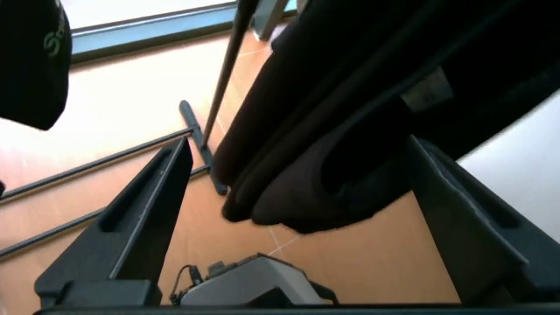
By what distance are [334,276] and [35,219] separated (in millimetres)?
1056

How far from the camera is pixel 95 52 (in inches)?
41.45

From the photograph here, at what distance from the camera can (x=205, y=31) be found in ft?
4.04

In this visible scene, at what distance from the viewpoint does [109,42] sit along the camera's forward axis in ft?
3.50

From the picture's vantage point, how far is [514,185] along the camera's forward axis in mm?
1021

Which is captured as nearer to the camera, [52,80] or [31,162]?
[52,80]

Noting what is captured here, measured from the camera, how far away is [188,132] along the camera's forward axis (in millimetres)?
1094

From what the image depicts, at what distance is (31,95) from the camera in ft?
1.28

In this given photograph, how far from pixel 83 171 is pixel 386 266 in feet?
4.03

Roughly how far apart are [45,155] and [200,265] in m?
0.63

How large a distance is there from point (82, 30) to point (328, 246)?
1.26 meters

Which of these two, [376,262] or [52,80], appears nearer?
[52,80]

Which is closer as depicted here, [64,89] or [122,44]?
[64,89]

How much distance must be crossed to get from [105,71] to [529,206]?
163.1 centimetres

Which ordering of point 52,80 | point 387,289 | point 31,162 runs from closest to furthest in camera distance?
1. point 52,80
2. point 31,162
3. point 387,289

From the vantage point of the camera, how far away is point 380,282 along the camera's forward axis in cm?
118.7

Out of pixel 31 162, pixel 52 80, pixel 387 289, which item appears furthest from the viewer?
pixel 387 289

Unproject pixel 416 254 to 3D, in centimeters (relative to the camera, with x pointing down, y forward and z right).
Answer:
(44.3, 127.9, 63.4)

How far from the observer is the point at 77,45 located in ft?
3.38

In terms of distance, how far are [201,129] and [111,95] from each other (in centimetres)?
34.6

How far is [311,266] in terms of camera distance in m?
1.11

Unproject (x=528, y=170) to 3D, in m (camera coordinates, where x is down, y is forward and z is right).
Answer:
(0.047, 0.962, 0.860)

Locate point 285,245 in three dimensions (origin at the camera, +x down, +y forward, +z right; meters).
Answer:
(0.345, 1.106, 0.032)
